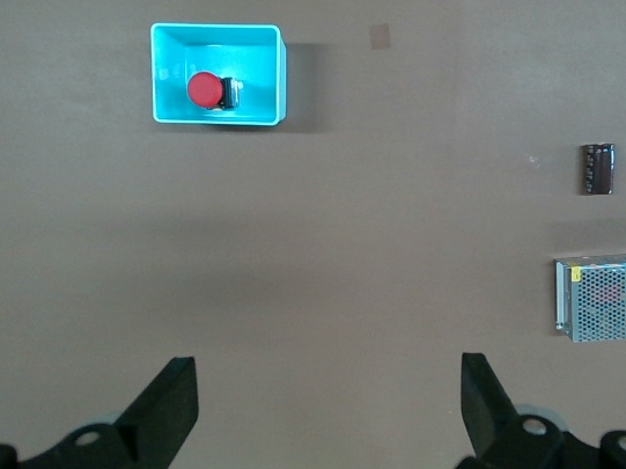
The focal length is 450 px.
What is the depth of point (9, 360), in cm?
62.2
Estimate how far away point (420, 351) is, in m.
0.60
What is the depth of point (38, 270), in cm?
60.4
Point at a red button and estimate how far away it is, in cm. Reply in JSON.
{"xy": [206, 86], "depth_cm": 49.0}
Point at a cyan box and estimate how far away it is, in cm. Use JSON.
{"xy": [244, 52], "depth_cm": 56.0}
